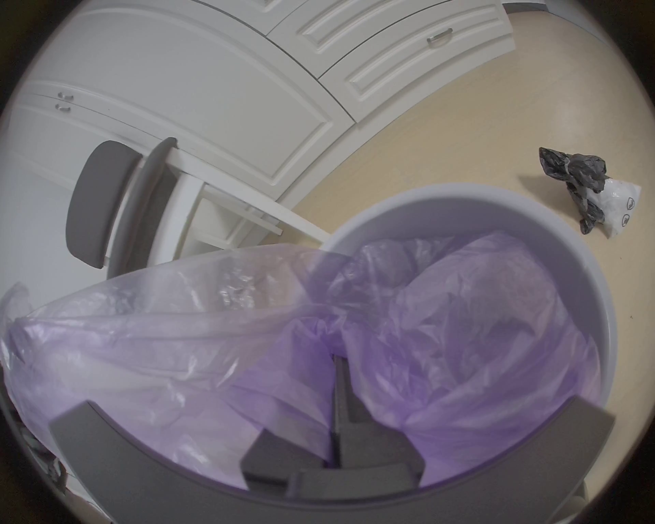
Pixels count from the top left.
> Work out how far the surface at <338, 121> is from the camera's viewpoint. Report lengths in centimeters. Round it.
46 centimeters
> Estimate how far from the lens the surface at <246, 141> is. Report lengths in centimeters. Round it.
45 centimeters
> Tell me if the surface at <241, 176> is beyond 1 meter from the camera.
No
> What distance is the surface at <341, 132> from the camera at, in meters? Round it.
0.49 meters
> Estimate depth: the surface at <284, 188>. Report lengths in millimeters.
633 millimeters
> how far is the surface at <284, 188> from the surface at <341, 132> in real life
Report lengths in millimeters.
287 millimeters
